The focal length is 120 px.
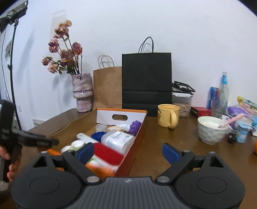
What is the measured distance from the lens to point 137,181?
55mm

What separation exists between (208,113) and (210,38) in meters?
0.463

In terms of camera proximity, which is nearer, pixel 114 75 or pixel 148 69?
pixel 148 69

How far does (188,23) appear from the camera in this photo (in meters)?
0.486

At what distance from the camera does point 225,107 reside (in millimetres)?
477

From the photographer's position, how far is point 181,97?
0.549 metres

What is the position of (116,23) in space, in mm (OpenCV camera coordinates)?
(-78, -587, 591)

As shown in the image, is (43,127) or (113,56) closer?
(43,127)

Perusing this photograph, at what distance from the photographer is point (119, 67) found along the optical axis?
63.1 cm

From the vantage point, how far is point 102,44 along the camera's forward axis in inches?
26.02

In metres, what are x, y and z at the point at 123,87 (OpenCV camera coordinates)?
(-0.027, -0.150, 0.610)

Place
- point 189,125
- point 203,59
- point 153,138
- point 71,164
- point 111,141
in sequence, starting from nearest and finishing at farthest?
point 71,164 → point 111,141 → point 153,138 → point 189,125 → point 203,59

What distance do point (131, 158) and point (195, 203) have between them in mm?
223

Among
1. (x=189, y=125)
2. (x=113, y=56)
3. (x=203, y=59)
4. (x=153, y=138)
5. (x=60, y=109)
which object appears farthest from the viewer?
(x=60, y=109)

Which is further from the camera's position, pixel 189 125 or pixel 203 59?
pixel 203 59

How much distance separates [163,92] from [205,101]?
30.6 cm

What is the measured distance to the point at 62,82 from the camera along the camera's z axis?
0.836 meters

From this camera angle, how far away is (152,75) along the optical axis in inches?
21.72

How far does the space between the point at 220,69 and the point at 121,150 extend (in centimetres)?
72.3

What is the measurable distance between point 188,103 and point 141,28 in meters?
0.513

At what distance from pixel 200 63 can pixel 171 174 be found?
0.718 m

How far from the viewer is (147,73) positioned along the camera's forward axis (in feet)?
1.820

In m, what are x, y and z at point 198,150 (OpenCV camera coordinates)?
(0.210, 0.102, 0.308)
